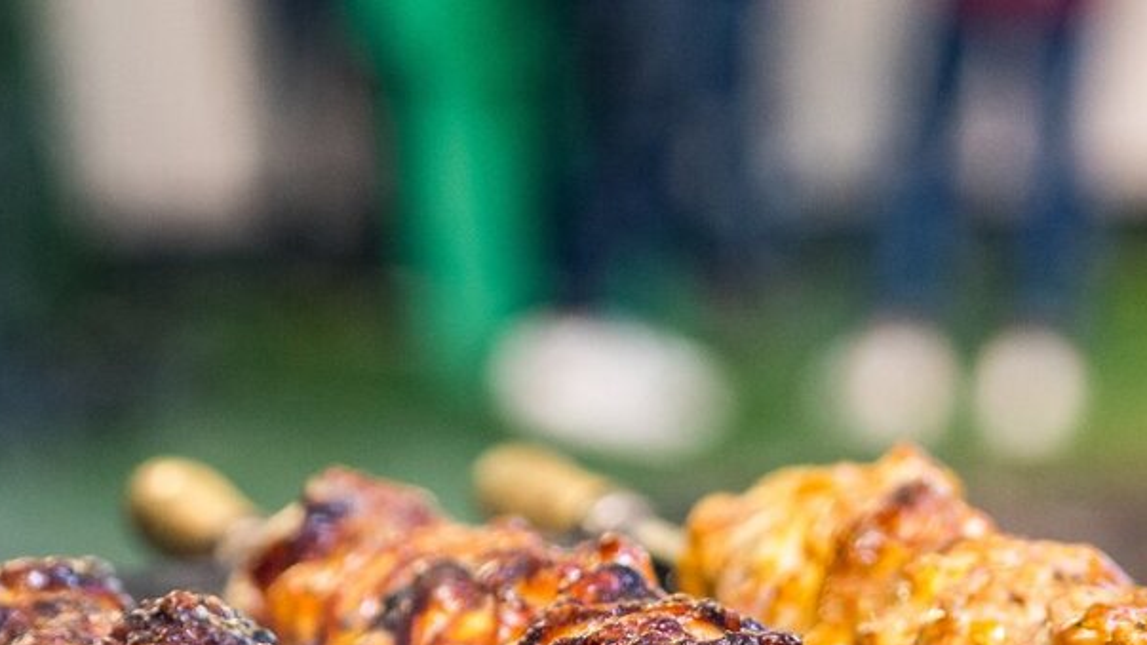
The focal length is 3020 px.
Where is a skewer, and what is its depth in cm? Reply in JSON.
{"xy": [569, 499], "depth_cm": 107.0}
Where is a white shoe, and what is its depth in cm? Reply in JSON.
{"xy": [609, 387], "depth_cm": 251.4}
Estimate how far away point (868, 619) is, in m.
0.882
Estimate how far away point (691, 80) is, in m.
2.814
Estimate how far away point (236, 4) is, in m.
3.446
